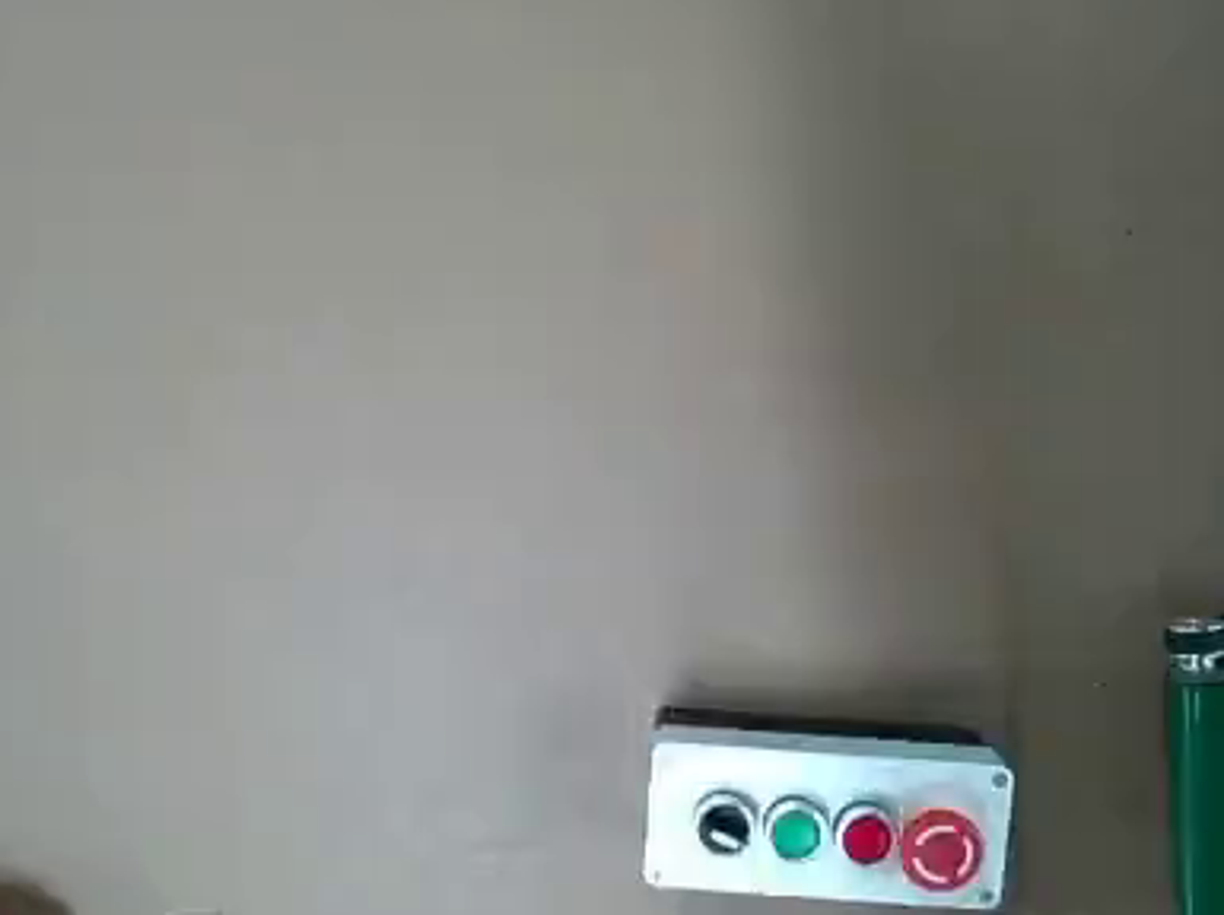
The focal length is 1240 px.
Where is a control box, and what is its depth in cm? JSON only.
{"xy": [831, 843], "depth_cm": 57.5}
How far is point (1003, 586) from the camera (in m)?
0.636
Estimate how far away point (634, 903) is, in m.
0.658
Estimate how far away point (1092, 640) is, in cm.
63.9
